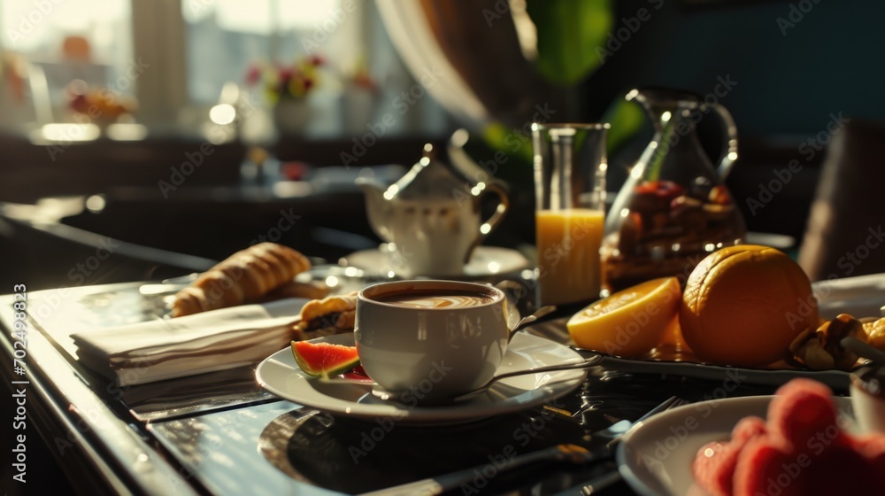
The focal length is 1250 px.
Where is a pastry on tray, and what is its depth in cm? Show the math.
Location: (248, 280)
Edge pixels: (173, 301), (310, 264)
Apparent size = sqrt((310 - 173)**2 + (301 - 264)**2) = 142 px
Actual size ~ 10.5 cm
Distance from the camera = focal length * actual size / apparent size = 1250 * 10.5 / 142 = 92.4 cm
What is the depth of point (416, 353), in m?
0.670
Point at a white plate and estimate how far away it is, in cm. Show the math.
Location: (470, 409)
Edge pixels: (265, 388), (584, 377)
Apparent size = sqrt((584 - 265)**2 + (388 - 377)**2) = 319 px
Actual size ~ 17.3 cm
Distance from the camera = focal length * actual size / apparent size = 1250 * 17.3 / 319 = 67.8 cm
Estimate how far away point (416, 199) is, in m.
1.048
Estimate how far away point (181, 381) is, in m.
0.744
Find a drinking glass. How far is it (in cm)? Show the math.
Location: (569, 210)
Edge pixels: (567, 302), (571, 125)
Apparent size = sqrt((571 - 567)**2 + (302 - 125)**2) = 177 px
Actual size ~ 13.5 cm
Distance from the camera = focal length * actual size / apparent size = 1250 * 13.5 / 177 = 95.3 cm
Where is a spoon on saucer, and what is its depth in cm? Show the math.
Location: (503, 376)
Edge pixels: (375, 396), (602, 359)
Apparent size = sqrt((602 - 375)**2 + (396 - 359)**2) = 230 px
Actual size ~ 12.8 cm
Distance from the camera = focal length * actual size / apparent size = 1250 * 12.8 / 230 = 69.6 cm
